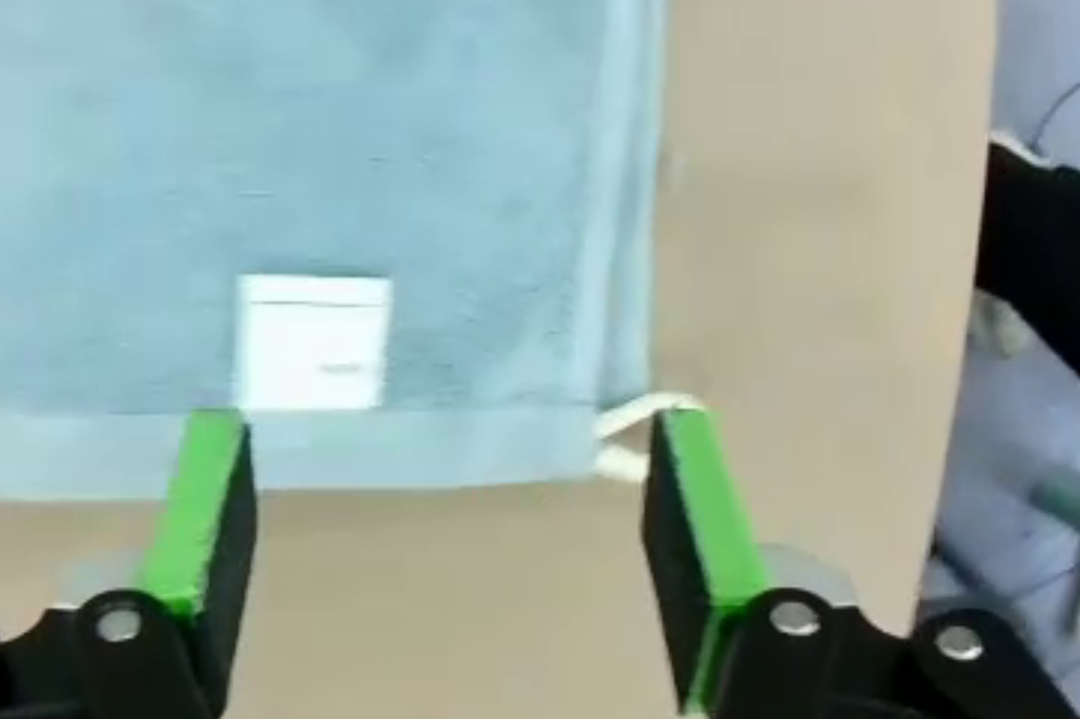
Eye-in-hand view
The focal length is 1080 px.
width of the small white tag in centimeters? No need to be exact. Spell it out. Three centimetres.
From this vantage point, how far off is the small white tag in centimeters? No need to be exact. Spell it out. Twenty-five centimetres.
